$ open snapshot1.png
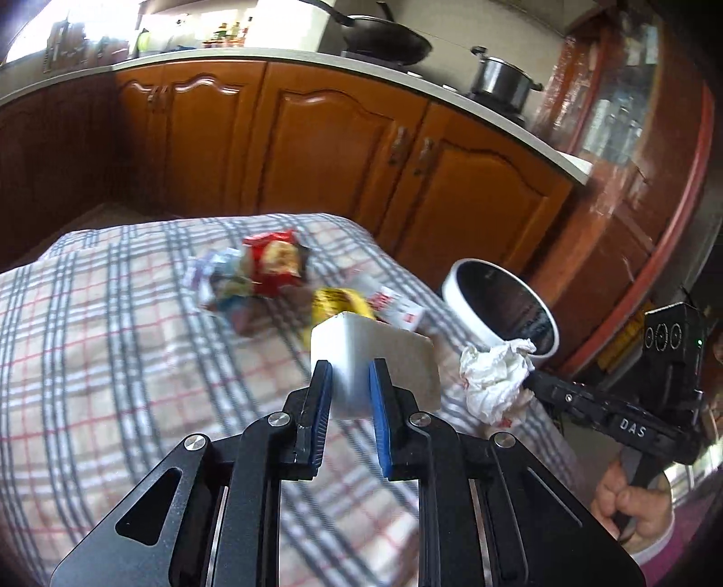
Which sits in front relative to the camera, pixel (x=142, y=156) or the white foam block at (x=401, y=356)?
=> Going with the white foam block at (x=401, y=356).
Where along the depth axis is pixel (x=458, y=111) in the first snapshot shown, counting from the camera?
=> Depth: 531 millimetres.
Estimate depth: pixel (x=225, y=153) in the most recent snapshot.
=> It's 741 millimetres away.
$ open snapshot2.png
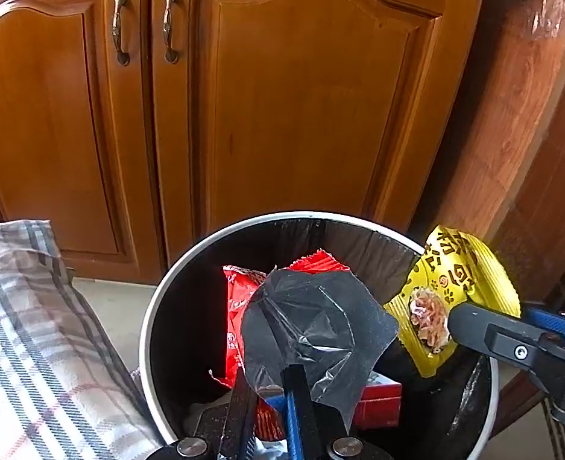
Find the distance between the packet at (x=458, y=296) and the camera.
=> The depth is 146 millimetres.
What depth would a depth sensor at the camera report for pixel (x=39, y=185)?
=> 596 millimetres, roughly.
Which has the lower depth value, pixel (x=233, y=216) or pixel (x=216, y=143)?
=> Pixel (x=216, y=143) is nearer the lens.
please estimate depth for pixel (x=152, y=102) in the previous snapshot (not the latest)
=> Maybe 648 millimetres.
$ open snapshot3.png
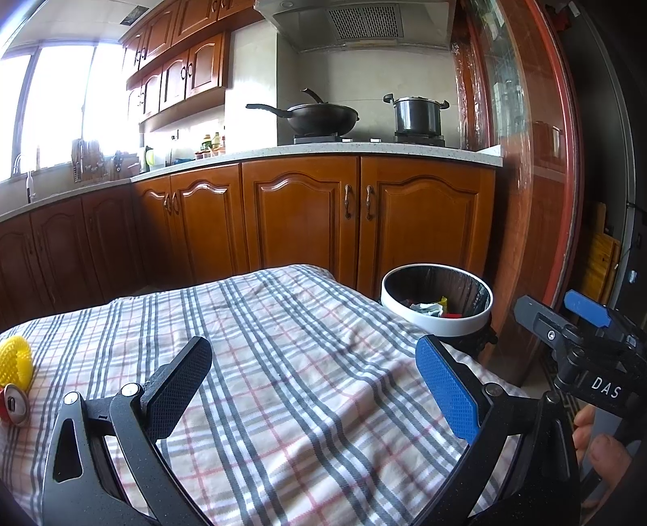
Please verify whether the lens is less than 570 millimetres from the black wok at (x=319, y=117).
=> no
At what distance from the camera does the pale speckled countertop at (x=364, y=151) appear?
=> The camera is 699 millimetres from the pale speckled countertop at (x=364, y=151).
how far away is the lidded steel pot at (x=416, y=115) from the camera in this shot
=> Depth: 782 millimetres.
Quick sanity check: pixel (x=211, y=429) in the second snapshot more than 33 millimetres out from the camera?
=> yes
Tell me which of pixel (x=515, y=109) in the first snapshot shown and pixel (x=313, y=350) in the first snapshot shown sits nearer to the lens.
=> The nearer one is pixel (x=313, y=350) in the first snapshot shown.
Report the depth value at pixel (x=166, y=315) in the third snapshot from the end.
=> The camera is 212 millimetres from pixel (x=166, y=315) in the third snapshot from the end.
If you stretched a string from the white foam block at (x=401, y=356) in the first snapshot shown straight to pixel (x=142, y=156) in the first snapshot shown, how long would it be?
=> 1239 millimetres
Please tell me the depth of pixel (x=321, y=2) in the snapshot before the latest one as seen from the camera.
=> Estimated at 428 millimetres.
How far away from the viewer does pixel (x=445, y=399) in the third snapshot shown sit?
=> Maybe 73 millimetres.
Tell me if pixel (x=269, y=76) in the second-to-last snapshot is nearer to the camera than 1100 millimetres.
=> yes
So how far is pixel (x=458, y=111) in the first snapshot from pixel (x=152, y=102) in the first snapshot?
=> Roughly 1042 millimetres in a straight line.
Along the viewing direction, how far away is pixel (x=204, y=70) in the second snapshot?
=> It's about 493 millimetres away.
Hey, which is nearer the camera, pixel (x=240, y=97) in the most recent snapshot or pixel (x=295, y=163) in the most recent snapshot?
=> It looks like pixel (x=295, y=163) in the most recent snapshot is nearer.
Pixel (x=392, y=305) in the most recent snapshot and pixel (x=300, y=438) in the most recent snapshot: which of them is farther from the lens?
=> Farther: pixel (x=392, y=305) in the most recent snapshot
